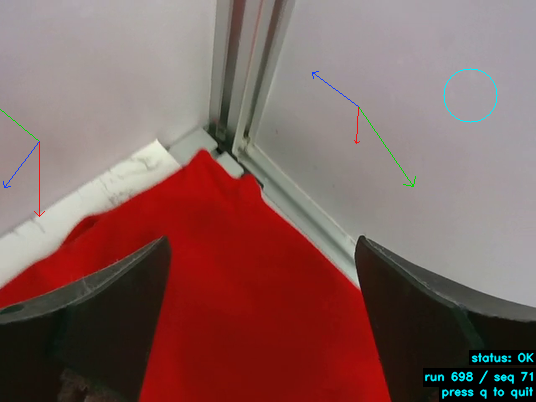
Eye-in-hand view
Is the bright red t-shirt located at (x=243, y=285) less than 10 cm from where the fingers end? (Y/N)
Y
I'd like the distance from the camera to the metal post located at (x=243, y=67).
21 cm
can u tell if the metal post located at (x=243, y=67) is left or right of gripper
Left
